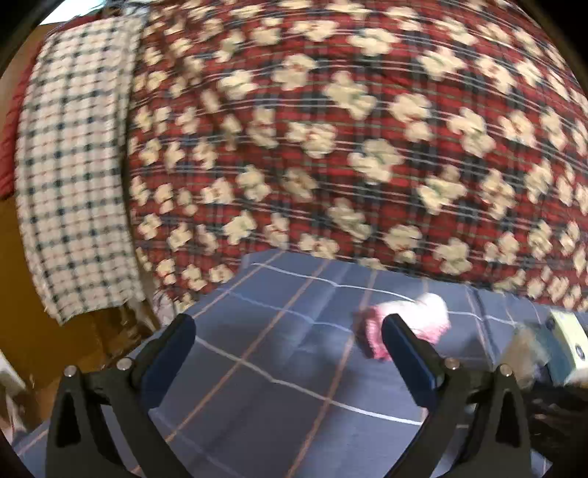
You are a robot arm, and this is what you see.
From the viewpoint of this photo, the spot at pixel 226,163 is 43 cm away.
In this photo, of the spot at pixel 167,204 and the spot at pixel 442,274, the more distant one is the spot at pixel 167,204.
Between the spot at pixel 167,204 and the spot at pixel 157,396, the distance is 56 cm.
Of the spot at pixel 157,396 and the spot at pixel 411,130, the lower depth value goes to the spot at pixel 157,396.
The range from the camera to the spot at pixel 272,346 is 21 cm.
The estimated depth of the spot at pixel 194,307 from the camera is 27 cm.
